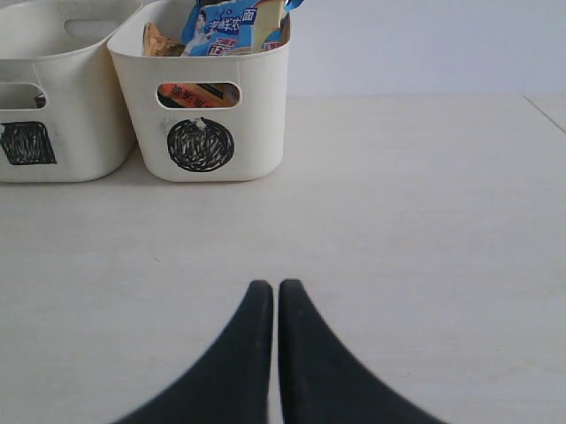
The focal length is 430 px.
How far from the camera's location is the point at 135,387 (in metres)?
0.28

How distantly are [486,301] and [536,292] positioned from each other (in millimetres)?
42

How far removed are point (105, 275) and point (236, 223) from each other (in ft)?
0.40

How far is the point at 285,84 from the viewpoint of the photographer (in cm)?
44.0

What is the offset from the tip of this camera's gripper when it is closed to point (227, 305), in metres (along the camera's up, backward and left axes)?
(-0.055, -0.219, 0.041)

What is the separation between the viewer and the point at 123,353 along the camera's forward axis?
30.6cm

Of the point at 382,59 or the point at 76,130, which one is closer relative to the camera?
the point at 76,130

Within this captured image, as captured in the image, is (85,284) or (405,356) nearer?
(405,356)

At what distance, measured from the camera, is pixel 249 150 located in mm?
449

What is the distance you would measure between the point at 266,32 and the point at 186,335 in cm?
32.2

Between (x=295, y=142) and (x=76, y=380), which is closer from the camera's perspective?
(x=76, y=380)

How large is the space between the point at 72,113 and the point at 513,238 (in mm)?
430

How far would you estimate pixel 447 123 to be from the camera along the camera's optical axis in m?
0.58

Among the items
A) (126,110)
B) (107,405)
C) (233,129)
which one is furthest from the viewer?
(126,110)

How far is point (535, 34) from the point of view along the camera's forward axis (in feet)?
1.97

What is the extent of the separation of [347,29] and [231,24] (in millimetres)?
179

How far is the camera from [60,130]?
1.424ft

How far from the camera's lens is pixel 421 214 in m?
0.43

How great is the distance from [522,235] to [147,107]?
1.200ft

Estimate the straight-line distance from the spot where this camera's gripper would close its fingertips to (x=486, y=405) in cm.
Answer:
22.2

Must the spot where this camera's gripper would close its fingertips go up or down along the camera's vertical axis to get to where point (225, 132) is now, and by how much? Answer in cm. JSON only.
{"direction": "up", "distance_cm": 9.2}

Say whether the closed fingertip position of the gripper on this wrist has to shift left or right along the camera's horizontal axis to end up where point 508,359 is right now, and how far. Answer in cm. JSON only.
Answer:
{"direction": "right", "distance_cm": 15.4}

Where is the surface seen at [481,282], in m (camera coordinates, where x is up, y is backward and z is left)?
(-0.071, -0.354, -0.161)

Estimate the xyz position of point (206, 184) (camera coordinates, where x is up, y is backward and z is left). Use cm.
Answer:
(1.1, -47.5, 8.2)

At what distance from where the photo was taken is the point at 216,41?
509 millimetres

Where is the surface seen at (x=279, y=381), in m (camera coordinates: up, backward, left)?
(-0.045, -0.104, 0.001)

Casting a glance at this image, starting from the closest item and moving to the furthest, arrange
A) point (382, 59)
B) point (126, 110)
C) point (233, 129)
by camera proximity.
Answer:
point (233, 129)
point (126, 110)
point (382, 59)
